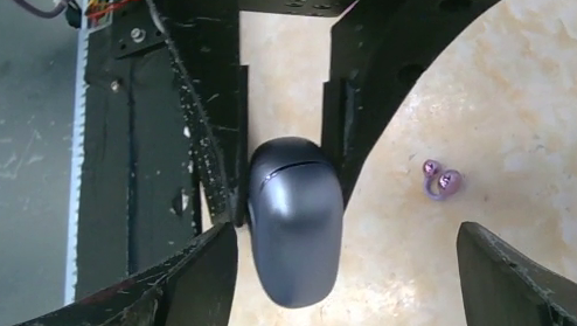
(1) Say the depth of the spot at (x=82, y=296). I need it in inches. Answer in a sentence.
Solution: Its depth is about 17.5 in.
(2) Estimate how far from the lens the spot at (x=435, y=243) is. I need it in inches. Answer in a sentence.
Solution: The depth is 13.1 in.
(3) I'm checking: the spot at (x=349, y=277) further than 20 in from the camera? True or false?
Solution: False.
(4) Camera-wise, the spot at (x=484, y=249) or the spot at (x=237, y=164), which is closer? Answer in a sentence.
Solution: The nearer one is the spot at (x=484, y=249).
(5) Can you measure the spot at (x=82, y=296) to the spot at (x=526, y=160), in inches? Answer in a sentence.
Solution: The distance is about 14.5 in.
